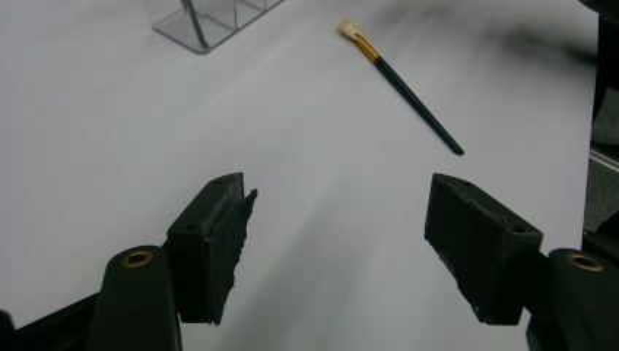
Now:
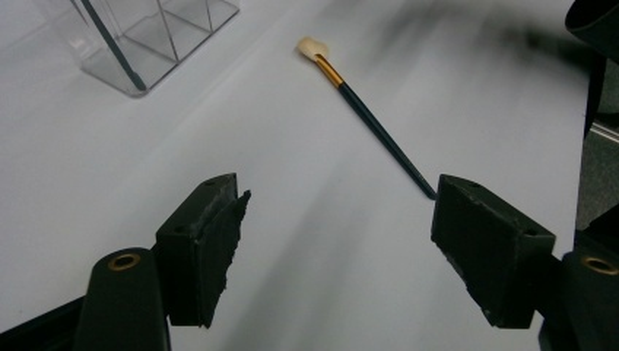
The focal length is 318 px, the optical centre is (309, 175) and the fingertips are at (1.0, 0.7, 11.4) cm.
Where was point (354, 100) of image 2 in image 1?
[388, 72]
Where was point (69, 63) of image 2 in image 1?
[143, 24]
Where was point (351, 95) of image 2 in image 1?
[387, 69]
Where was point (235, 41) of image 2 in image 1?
[285, 19]
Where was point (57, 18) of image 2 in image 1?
out of view
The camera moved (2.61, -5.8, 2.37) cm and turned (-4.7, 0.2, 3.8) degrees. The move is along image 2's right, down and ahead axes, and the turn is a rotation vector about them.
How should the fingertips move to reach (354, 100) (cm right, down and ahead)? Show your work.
Same point in image 1: (388, 72)
Lens distortion: small
Without the rotation = (388, 72) rotated by (4.7, -0.2, -3.8) degrees = (381, 37)
Disparity in y = 37 - 100 = -63 px
Pixels from centre = 37 - 175 = -138 px
Depth = (focal length * move down - pixels from centre * move ahead) / disparity = (318 * (-5.8) - (-138) * 2.37) / (-63) = (-1844.4 - (-327.06)) / (-63) = -1517.34 / (-63) = 24.1 cm
Right of the camera = (x - centre x) * depth / focal length = (354 - 309) * 24.1 / 318 = 3.4 cm
Down from the camera = (y - centre y) * depth / focal length = (100 - 175) * 24.1 / 318 = -5.7 cm
From the fingertips = (right, down, depth) - fingertips = (3.4, -5.7, 24.1) - (1.0, 0.7, 11.4) = (2.4, -6.4, 12.7) cm
Would the fingertips close on that exact spot? no
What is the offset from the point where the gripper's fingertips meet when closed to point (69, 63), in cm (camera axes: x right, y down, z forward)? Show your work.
Same point in image 1: (143, 24)
Lens distortion: small
Without the rotation = (143, 24) rotated by (4.7, -0.2, -3.8) degrees = (123, 2)
Disparity in y = 2 - 63 = -61 px
Pixels from centre = 2 - 175 = -173 px
Depth = (focal length * move down - pixels from centre * move ahead) / disparity = (318 * (-5.8) - (-173) * 2.37) / (-61) = (-1844.4 - (-410.01)) / (-61) = -1434.39 / (-61) = 23.5 cm
Right of the camera ≈ -18.0 cm
Down from the camera ≈ -8.3 cm
From the fingertips = (right, down, depth) - fingertips = (-18.0, -8.3, 23.5) - (1.0, 0.7, 11.4) = (-19.0, -9.0, 12.1) cm
Would the fingertips close on that exact spot? no
